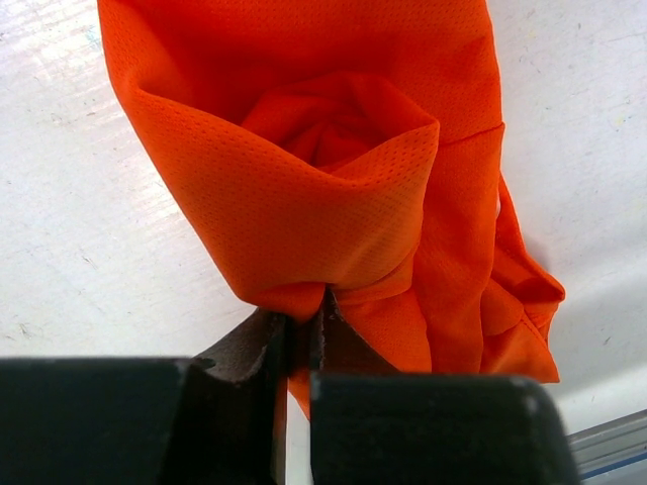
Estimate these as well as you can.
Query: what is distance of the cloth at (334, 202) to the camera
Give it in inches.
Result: ~3.6 in
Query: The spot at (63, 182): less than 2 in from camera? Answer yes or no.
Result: no
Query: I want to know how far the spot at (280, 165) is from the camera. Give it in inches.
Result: ~3.4 in
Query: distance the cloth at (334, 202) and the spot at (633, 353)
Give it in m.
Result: ~0.263 m
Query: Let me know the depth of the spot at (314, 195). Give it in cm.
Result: ~9.0 cm
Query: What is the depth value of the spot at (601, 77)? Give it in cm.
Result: ~14.1 cm
